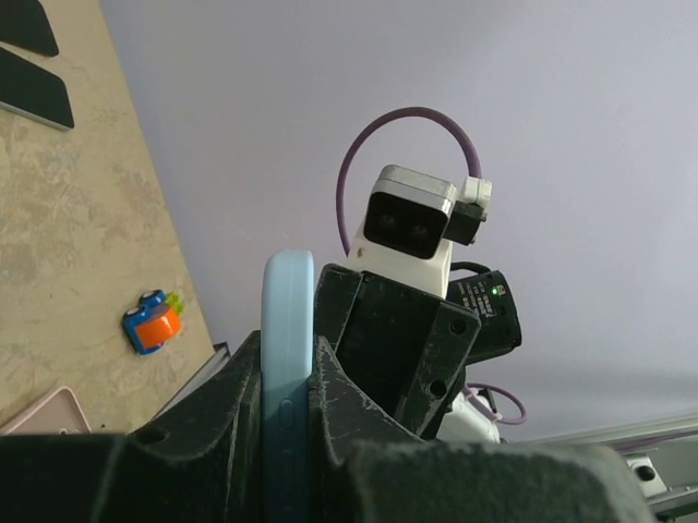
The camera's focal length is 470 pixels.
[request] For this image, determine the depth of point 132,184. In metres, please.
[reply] around 0.679 m
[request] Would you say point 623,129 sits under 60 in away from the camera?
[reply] yes
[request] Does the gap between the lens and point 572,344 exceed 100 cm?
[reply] no
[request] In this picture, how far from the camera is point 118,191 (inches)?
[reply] around 25.1 in
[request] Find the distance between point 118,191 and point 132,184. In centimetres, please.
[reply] around 4.5 cm
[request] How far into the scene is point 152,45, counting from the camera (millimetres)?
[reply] around 750 mm
